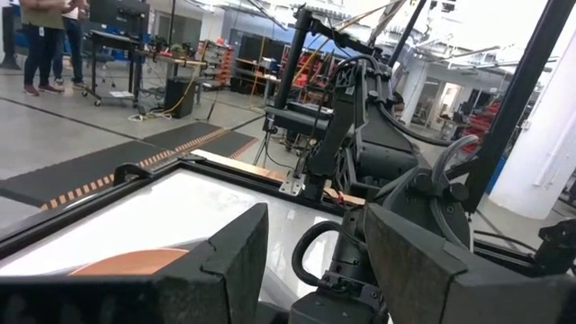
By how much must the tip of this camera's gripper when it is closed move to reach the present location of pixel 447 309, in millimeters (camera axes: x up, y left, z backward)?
(-10, -22, 51)

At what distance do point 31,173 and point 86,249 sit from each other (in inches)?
92.82

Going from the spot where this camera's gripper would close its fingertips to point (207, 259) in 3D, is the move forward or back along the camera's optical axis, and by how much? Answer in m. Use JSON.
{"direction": "back", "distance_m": 0.046}

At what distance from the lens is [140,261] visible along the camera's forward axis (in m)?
0.438

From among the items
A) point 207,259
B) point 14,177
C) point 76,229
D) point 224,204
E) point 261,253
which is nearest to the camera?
point 207,259

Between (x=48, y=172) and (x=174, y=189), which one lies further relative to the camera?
(x=48, y=172)

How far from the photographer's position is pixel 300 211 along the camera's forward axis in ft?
2.527

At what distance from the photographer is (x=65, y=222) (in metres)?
0.499

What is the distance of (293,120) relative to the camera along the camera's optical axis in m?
1.234

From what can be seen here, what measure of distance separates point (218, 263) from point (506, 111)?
736 millimetres

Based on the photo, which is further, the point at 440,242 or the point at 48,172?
the point at 48,172

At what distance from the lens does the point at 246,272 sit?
7.3 centimetres

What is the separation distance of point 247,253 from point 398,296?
43 millimetres

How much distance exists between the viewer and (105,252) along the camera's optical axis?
469 mm

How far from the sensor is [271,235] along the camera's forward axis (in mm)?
636

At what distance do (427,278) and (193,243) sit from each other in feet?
1.789

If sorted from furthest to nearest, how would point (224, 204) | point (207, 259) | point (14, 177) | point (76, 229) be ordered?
point (14, 177) → point (224, 204) → point (76, 229) → point (207, 259)

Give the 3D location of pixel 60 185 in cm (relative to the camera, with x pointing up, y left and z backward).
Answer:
(-15.2, 168.5, -211.0)

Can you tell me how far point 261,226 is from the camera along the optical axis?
0.289 feet

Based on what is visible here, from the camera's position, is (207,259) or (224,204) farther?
(224,204)

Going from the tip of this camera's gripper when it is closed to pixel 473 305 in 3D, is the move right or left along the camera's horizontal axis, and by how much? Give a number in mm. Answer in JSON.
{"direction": "right", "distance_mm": 23}

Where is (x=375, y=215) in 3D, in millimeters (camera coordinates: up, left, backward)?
(-16, -27, -94)

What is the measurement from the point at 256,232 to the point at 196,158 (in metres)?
0.860

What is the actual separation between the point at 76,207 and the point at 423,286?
2.076ft

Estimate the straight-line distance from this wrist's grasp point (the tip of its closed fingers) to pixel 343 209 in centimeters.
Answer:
69.7

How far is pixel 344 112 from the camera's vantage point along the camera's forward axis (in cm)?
51.4

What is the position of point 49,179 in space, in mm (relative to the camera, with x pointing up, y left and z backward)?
(-108, 1805, -2158)
